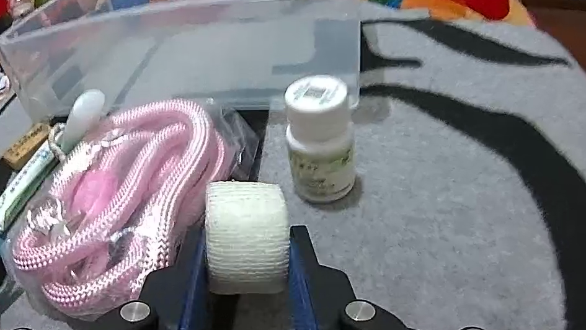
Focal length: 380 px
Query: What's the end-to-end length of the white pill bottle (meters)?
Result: 0.055 m
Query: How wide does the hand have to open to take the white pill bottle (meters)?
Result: 0.027 m
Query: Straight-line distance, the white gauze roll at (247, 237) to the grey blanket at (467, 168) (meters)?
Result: 0.115 m
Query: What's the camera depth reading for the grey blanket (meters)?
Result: 0.158 m
